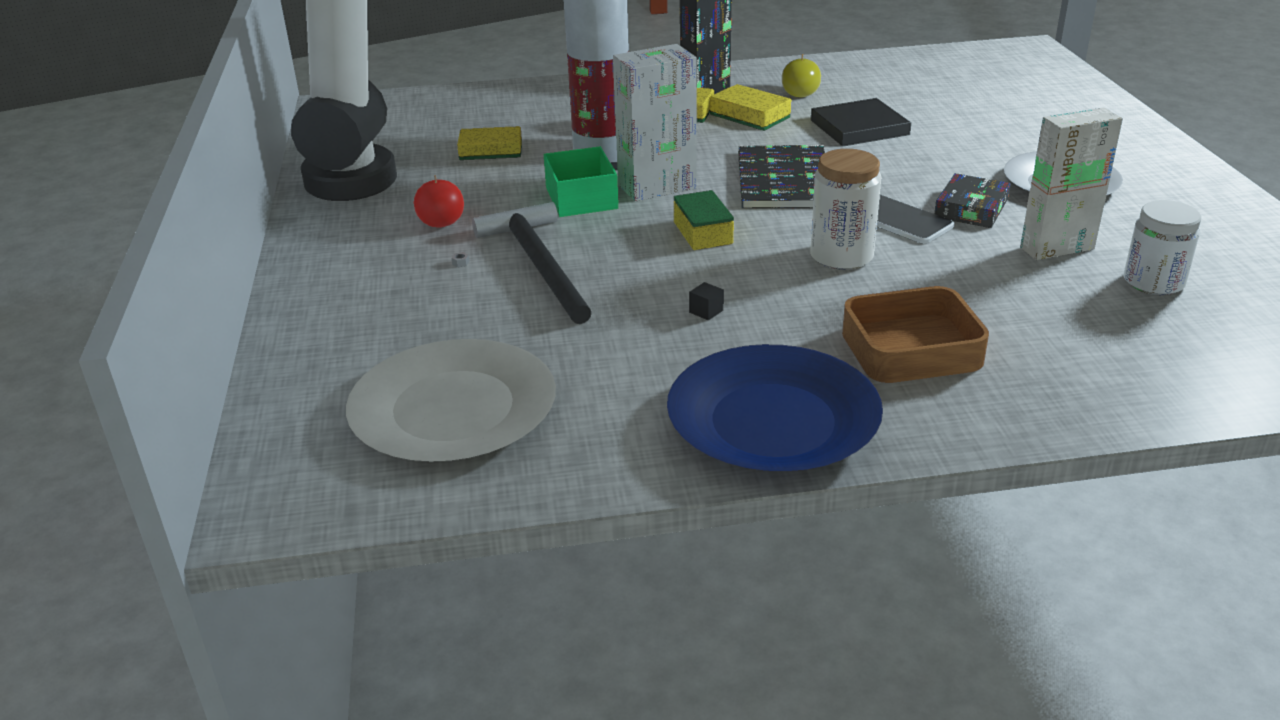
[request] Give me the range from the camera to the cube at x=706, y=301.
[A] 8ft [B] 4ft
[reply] B
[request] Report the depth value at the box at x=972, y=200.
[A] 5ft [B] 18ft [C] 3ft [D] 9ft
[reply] A
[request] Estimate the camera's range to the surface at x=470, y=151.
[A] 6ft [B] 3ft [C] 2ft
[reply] A
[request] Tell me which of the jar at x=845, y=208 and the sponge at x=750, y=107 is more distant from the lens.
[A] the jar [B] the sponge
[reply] B
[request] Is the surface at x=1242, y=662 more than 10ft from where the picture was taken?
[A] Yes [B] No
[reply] B
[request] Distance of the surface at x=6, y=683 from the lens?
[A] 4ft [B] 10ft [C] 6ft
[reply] C
